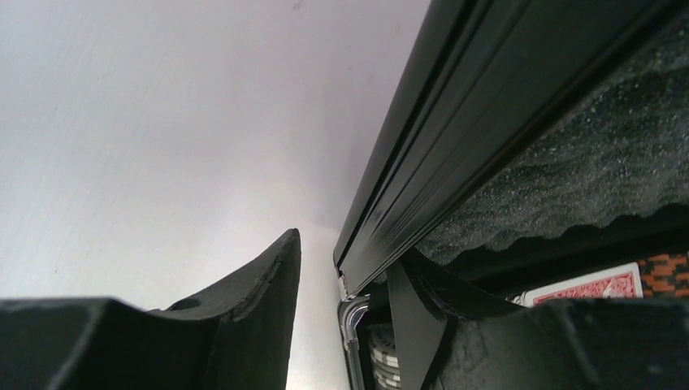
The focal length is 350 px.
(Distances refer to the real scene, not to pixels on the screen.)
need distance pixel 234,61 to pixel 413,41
11.5 centimetres

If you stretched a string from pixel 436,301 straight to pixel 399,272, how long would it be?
3.1 centimetres

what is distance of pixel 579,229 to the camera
22.6 centimetres

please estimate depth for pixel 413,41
22.8 centimetres

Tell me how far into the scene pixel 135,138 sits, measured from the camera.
19.4 centimetres

